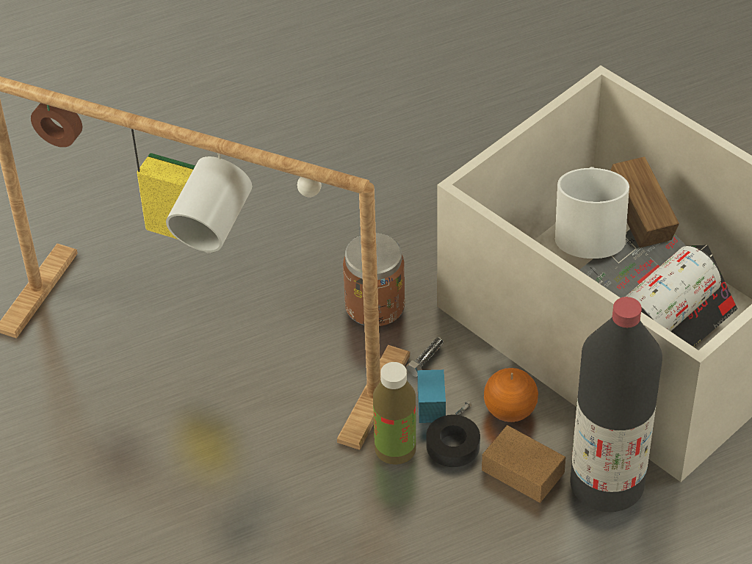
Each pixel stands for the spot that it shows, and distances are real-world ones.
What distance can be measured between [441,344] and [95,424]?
1.449 feet

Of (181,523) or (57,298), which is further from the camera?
(57,298)

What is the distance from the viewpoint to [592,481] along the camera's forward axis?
2159mm

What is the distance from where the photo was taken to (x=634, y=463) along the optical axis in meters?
2.131

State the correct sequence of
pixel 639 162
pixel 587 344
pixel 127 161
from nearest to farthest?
1. pixel 587 344
2. pixel 639 162
3. pixel 127 161

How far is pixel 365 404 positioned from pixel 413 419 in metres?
0.107

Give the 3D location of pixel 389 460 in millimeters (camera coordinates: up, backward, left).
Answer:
(-213, -2240, -16)

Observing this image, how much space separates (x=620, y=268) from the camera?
7.564 ft

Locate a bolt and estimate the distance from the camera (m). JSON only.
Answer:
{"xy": [424, 357], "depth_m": 2.339}

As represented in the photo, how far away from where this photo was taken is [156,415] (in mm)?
2304

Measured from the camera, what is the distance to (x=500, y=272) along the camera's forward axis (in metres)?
2.256

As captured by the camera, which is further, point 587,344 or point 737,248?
point 737,248

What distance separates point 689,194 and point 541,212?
19.8 cm

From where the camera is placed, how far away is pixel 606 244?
2.278 meters

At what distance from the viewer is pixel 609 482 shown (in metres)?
2.150

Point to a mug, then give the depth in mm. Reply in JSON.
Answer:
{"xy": [209, 204], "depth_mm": 2077}

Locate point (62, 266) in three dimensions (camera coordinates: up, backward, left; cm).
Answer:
(2.0, -246.0, 41.2)

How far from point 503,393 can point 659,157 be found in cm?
38.6

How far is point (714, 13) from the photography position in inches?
110.02
